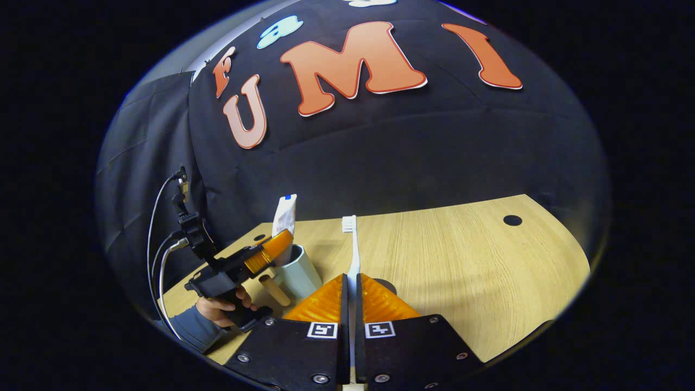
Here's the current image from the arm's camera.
11 centimeters — is point column 457, row 292 closer than that to the camera?
(A) No (B) Yes
Answer: A
Could you estimate how far point column 255, row 83 is from the camera?
(A) 42.8 centimeters (B) 23.3 centimeters
Answer: A
How far away from the viewer does point column 305, row 98 sit?
(A) 41.1 centimeters (B) 68.5 centimeters
Answer: A
How far back from the lens is point column 360, row 164?
(A) 119.1 centimeters (B) 187.2 centimeters (C) 75.8 centimeters (D) 48.3 centimeters
Answer: D
Relative to point column 440, row 84, how far back does point column 335, row 227 sit?
(A) 44.3 centimeters (B) 26.6 centimeters
Answer: B
What's the camera depth reading for point column 245, row 286?
(A) 21.3 centimeters (B) 32.2 centimeters
Answer: B
